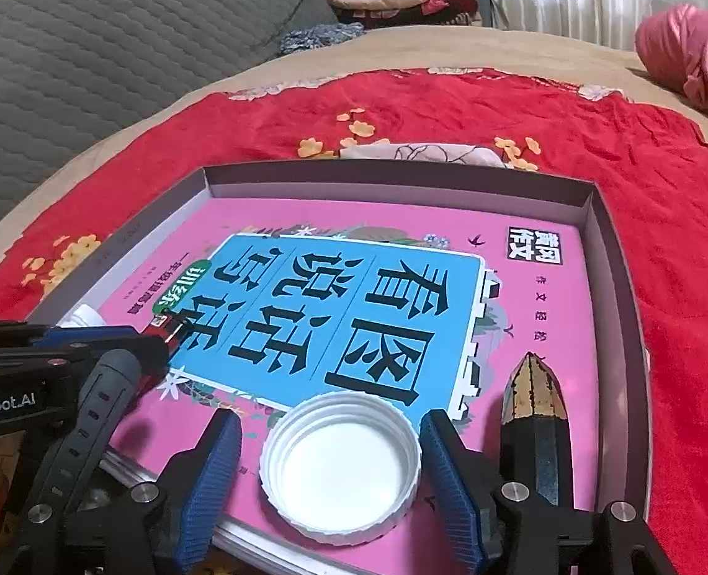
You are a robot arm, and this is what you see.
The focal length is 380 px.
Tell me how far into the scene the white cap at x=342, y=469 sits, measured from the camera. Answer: 11.1 centimetres
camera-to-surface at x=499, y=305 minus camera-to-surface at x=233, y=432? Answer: 6.4 centimetres
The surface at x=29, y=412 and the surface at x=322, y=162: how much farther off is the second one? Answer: 18.8 centimetres
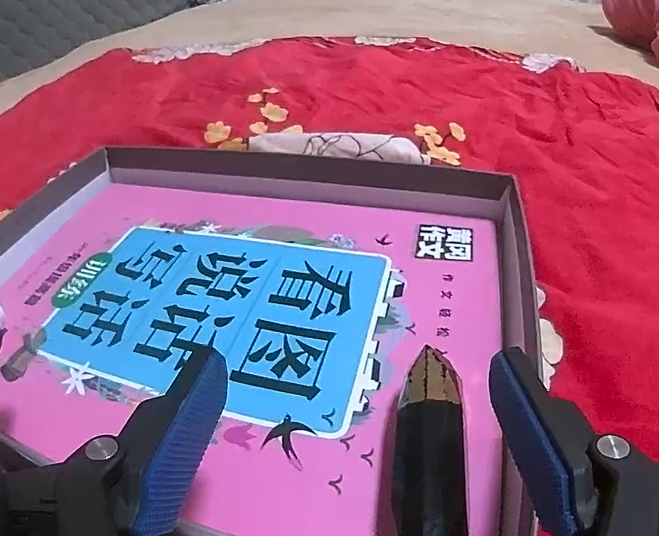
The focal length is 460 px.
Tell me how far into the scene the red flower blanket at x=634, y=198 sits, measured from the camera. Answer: 28.5 centimetres
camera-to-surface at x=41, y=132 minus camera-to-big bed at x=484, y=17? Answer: -42.3 centimetres
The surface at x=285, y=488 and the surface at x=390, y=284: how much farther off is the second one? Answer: 8.2 centimetres
